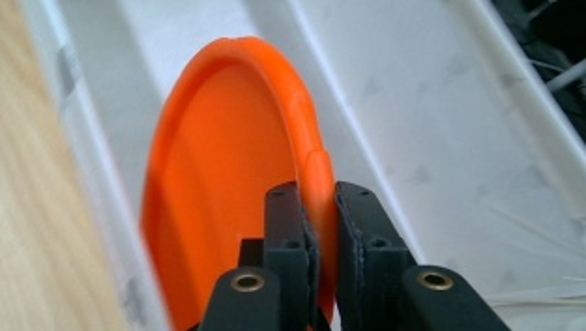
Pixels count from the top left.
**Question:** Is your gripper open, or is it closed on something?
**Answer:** My gripper is closed on the rim of the thing it is holding.

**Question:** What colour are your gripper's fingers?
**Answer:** My gripper's fingers are black.

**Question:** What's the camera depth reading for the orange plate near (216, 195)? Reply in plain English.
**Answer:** The orange plate near (216, 195) has a depth from the camera of 0.208 m.

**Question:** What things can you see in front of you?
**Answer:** I can see an orange round plastic item with a raised rim, a white bin or tray, part of a light wood surface, and my gripper's fingers.

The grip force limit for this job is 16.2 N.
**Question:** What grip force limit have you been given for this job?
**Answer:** The grip force limit for this job is 16.2 N.

